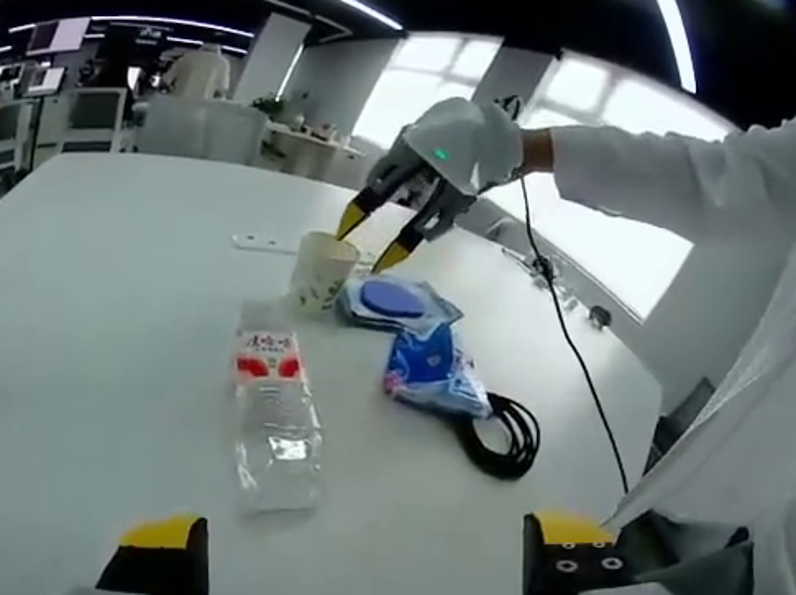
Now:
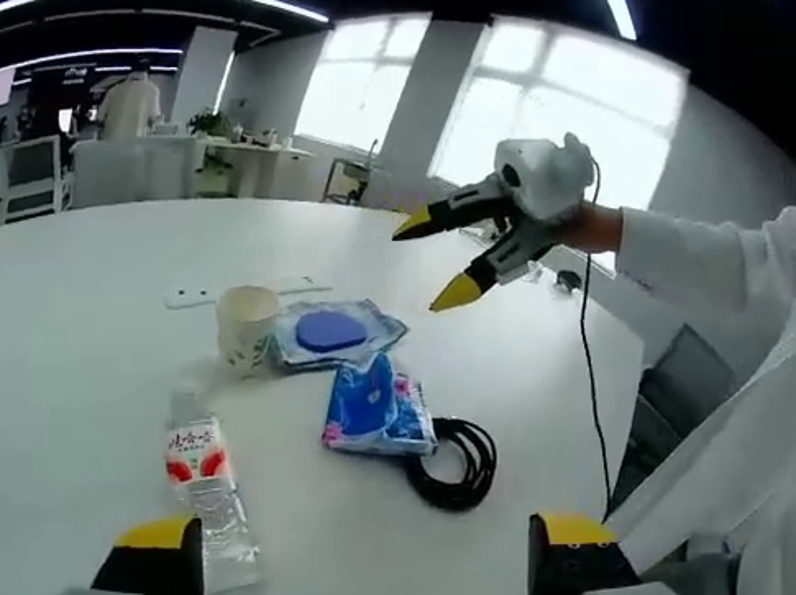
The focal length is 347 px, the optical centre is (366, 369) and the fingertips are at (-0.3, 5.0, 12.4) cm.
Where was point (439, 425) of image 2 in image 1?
[490, 398]
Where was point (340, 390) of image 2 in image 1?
[401, 349]
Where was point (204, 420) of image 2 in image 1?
[283, 330]
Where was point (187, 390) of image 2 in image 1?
[264, 303]
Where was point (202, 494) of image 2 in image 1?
[276, 391]
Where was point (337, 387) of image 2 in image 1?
[398, 346]
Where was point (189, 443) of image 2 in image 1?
[268, 345]
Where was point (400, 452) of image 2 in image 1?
[457, 411]
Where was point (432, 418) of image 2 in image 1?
[485, 391]
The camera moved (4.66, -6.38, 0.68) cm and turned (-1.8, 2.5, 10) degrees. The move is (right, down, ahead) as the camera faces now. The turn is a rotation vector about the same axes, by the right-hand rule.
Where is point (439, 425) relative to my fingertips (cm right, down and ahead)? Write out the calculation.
Same point in image 1: (490, 398)
Lens distortion: small
With the camera's turn undone = (490, 398) rotated by (1.8, -2.5, -10) degrees = (475, 366)
Shift in y = 366 - 425 = -59 px
Pixels from centre = 366 - 369 = -3 px
Depth = (focal length * move down - pixels from centre * move ahead) / shift = (347 * (-6.38) - (-3) * 0.68) / (-59) = (-2213.86 - (-2.04)) / (-59) = -2211.82 / (-59) = 37.5 cm
Right of the camera ≈ 8.0 cm
Down from the camera ≈ 6.2 cm
From the fingertips = (right, down, depth) - fingertips = (8.0, 6.2, 37.5) - (-0.3, 5.0, 12.4) = (8.3, 1.2, 25.1) cm
Between the fingers? no
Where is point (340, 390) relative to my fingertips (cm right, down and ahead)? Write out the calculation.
Same point in image 1: (401, 349)
Lens distortion: small
With the camera's turn undone = (401, 349) rotated by (1.8, -2.5, -10) degrees = (381, 334)
Shift in y = 334 - 390 = -56 px
Pixels from centre = 334 - 369 = -35 px
Depth = (focal length * move down - pixels from centre * move ahead) / shift = (347 * (-6.38) - (-35) * 0.68) / (-56) = (-2213.86 - (-23.8)) / (-56) = -2190.06 / (-56) = 39.1 cm
Right of the camera = (x - centre x) * depth / focal length = (340 - 366) * 39.1 / 347 = -2.9 cm
Down from the camera = (y - centre y) * depth / focal length = (390 - 369) * 39.1 / 347 = 2.4 cm
From the fingertips = (right, down, depth) - fingertips = (-2.9, 2.4, 39.1) - (-0.3, 5.0, 12.4) = (-2.6, -2.6, 26.7) cm
Between the fingers? no
